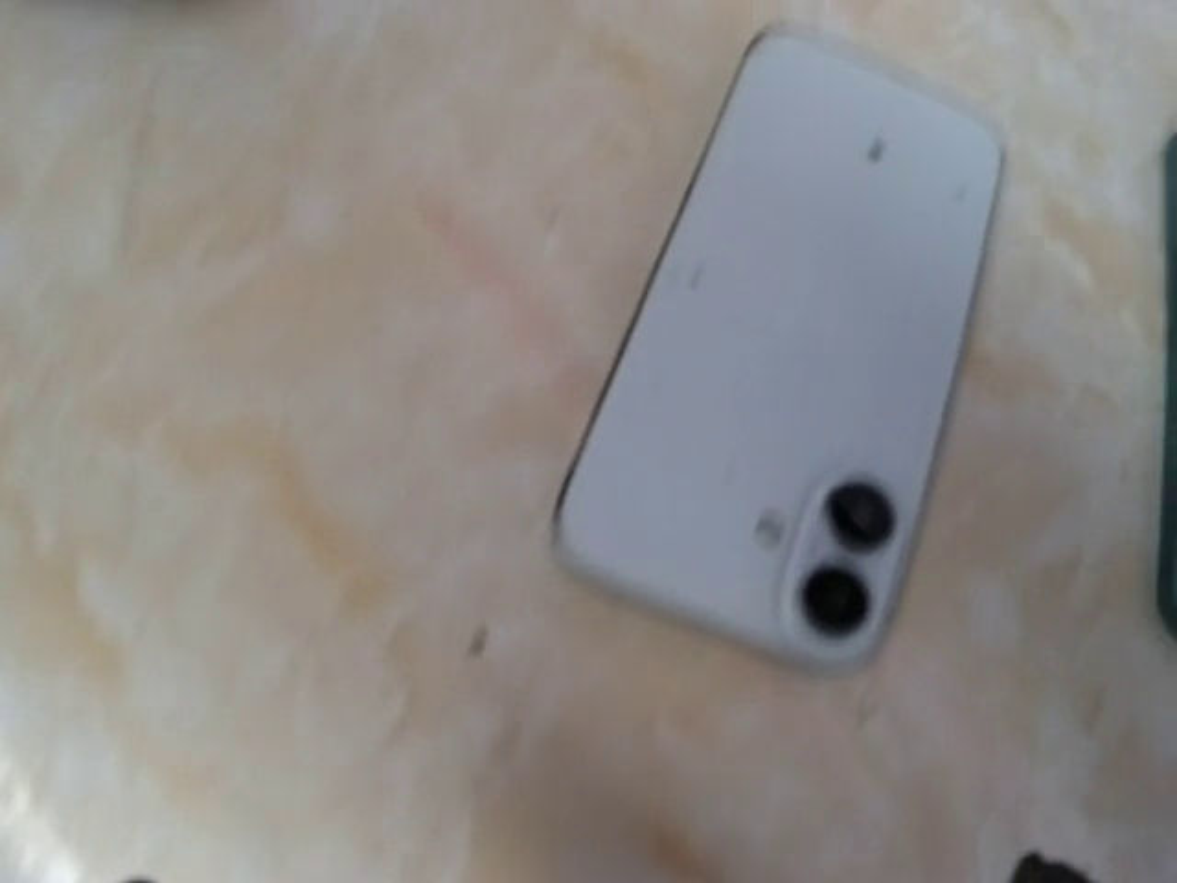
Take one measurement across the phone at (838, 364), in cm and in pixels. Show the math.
True size ≈ 7.4 cm
Opposite edges: (646, 289), (946, 406)
Size in the image = √((946 − 646)² + (406 − 289)²) = 322 px
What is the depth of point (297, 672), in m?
0.175
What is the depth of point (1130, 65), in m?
0.247
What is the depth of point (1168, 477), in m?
0.206
